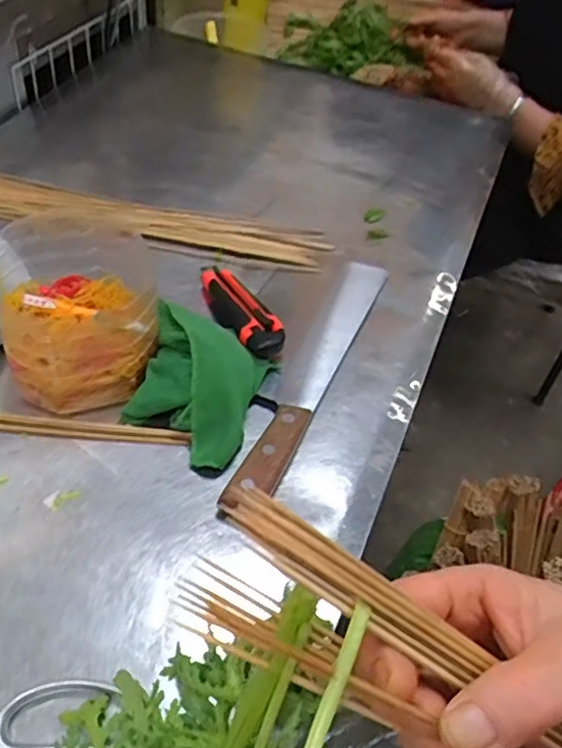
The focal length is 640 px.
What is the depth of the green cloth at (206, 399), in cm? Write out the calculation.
Opposite edges: (241, 344), (192, 470)
Physical size ≈ 11.3 cm
Size in pixels = √((241 − 192)² + (470 − 344)²) = 135 px
Depth = focal length × physical size / size in pixels = 640 × 11.3 / 135 = 53.6 cm
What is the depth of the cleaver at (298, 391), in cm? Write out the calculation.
Opposite edges: (344, 262), (223, 493)
Physical size ≈ 23.4 cm
Size in pixels = √((344 − 223)² + (493 − 262)²) = 261 px
Depth = focal length × physical size / size in pixels = 640 × 23.4 / 261 = 57.4 cm
